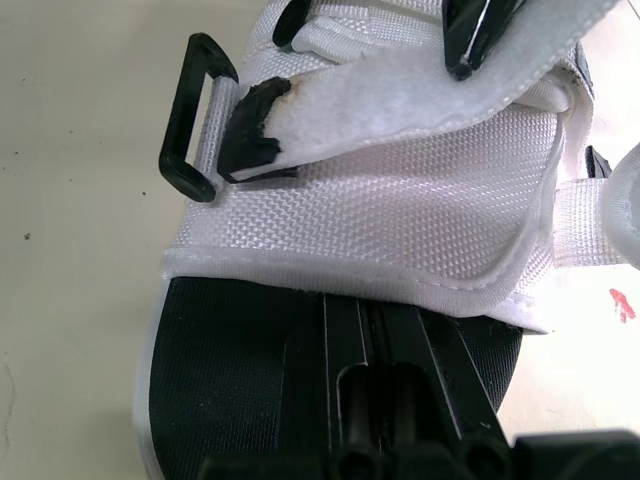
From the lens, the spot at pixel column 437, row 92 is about 6.7 centimetres away.
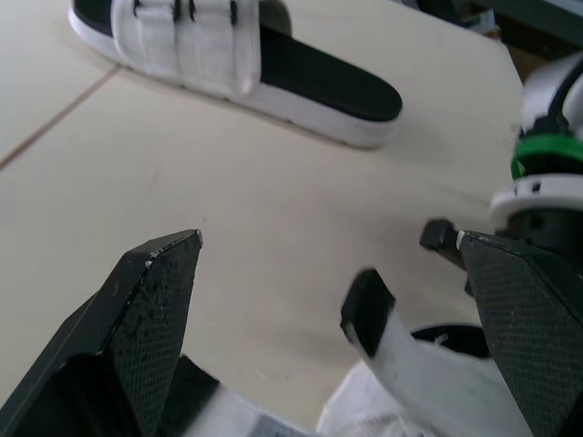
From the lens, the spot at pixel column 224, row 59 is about 26.4 centimetres away.
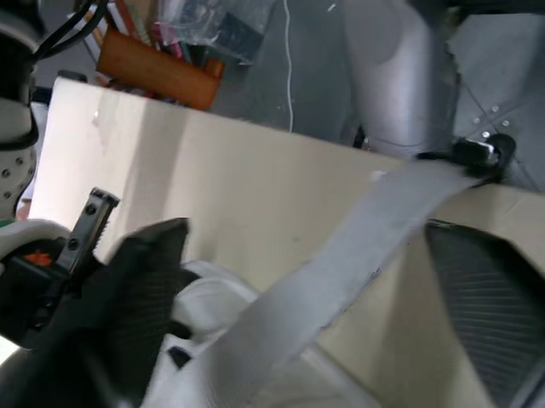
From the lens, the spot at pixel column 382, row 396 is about 10.9 centimetres away.
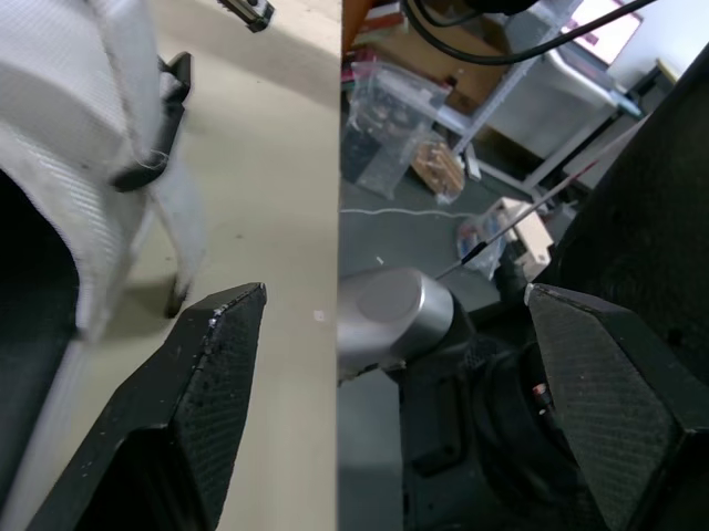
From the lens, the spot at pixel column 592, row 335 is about 7.8 centimetres away.
